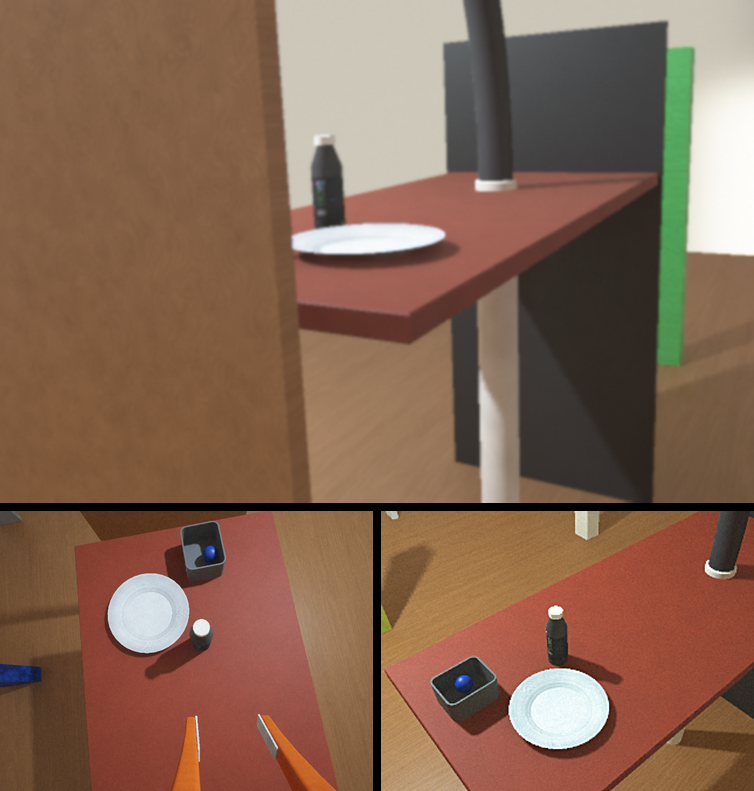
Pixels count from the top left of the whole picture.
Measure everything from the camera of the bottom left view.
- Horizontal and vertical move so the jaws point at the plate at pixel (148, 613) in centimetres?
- You'd go 12.4cm to the left and 0.4cm up.
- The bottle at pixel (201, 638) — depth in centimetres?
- The bottle at pixel (201, 638) sits about 37.7cm away.
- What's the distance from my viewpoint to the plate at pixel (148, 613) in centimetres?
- It's roughly 52.1cm from the lens.
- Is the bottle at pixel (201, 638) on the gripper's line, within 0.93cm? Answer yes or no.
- no
